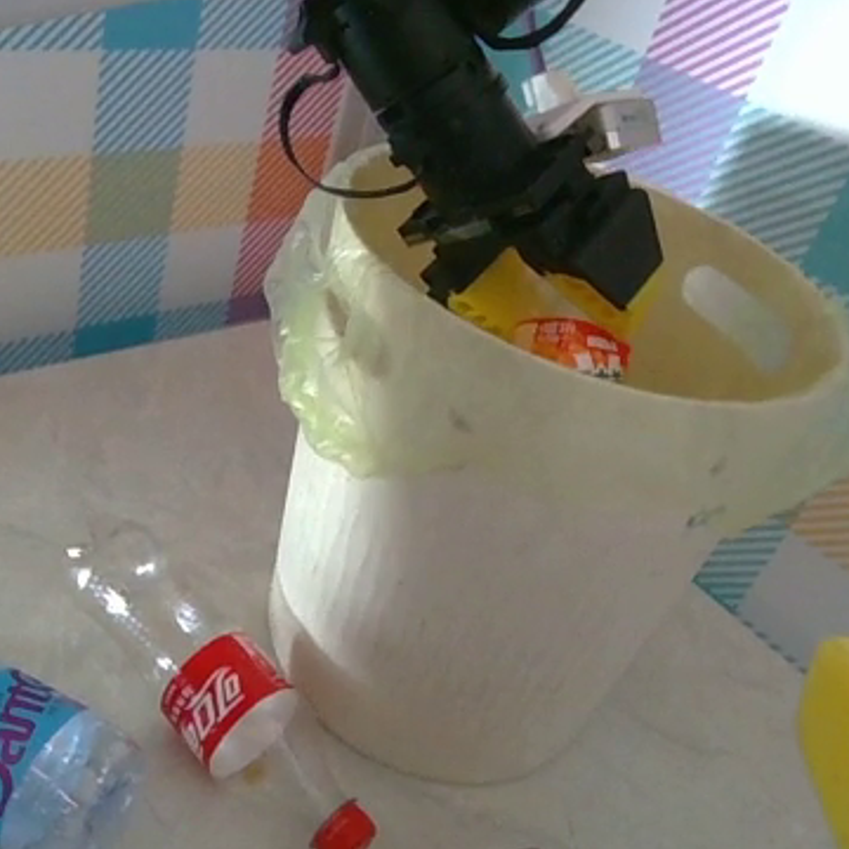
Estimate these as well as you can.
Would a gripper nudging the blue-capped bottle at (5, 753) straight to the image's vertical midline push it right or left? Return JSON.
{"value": "right"}
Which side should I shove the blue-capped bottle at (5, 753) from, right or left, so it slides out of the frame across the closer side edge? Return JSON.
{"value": "right"}
